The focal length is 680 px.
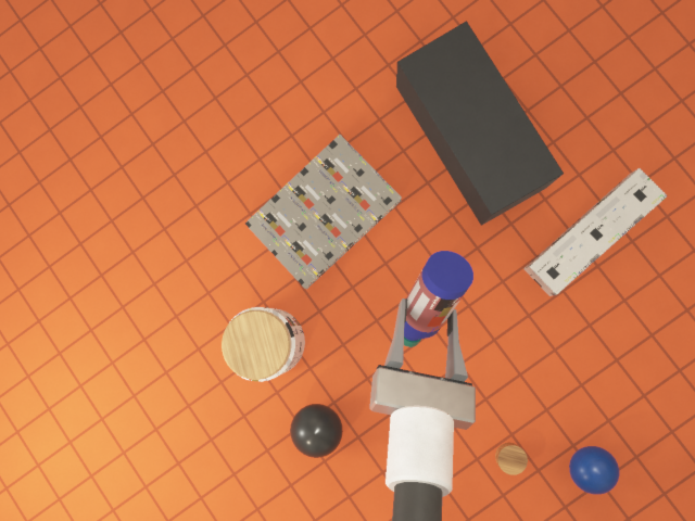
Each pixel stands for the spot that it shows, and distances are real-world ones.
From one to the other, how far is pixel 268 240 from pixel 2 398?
432 mm

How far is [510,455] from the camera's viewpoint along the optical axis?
2.818 feet

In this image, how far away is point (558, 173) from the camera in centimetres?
81.5

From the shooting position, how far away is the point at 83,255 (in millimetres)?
934

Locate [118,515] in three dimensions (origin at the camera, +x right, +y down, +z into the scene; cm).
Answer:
(-30.5, 34.0, 89.9)

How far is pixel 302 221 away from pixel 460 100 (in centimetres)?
25.2

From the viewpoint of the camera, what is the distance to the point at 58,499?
90.5 cm

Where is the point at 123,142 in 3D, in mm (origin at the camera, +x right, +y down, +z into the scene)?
(-315, -166, 945)

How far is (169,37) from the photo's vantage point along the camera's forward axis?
955mm

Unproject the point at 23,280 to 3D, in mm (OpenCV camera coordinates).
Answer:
(-453, 28, 935)

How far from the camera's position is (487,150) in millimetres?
822

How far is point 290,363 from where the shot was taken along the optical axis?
805 mm

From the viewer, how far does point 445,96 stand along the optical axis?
2.726 feet

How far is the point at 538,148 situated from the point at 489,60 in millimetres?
122

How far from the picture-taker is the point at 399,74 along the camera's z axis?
34.18 inches

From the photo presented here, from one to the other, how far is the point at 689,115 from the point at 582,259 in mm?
245

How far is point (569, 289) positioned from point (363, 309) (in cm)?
26.7

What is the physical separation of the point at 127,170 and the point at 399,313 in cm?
44.7
